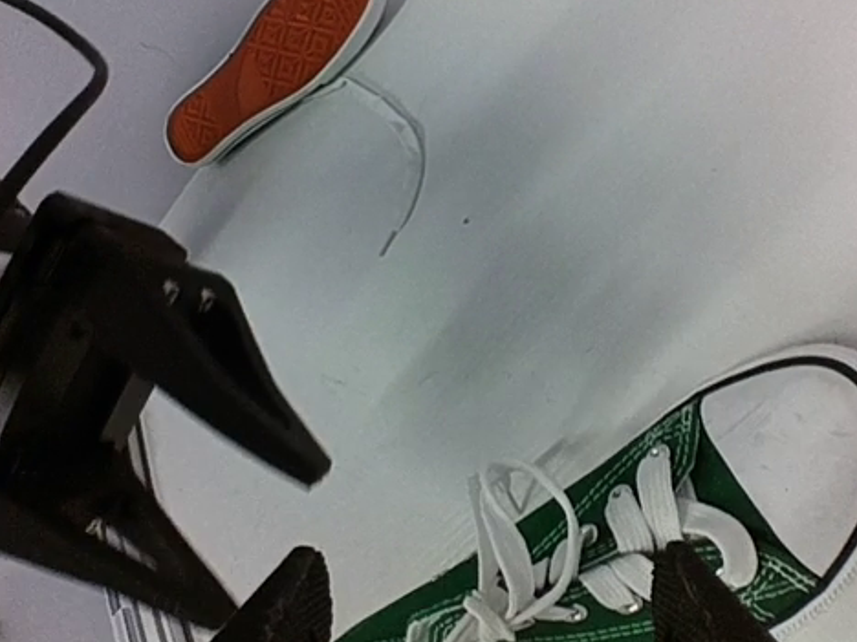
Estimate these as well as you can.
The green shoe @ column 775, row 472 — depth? Approx. 0.171 m
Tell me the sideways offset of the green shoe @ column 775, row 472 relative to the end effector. Right: 0.084 m
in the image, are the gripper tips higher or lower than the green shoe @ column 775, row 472 Lower
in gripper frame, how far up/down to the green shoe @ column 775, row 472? Down: 0.048 m
